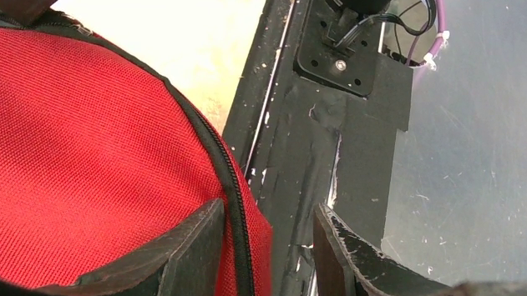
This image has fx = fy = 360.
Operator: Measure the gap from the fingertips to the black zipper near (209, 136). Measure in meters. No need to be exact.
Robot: 0.05
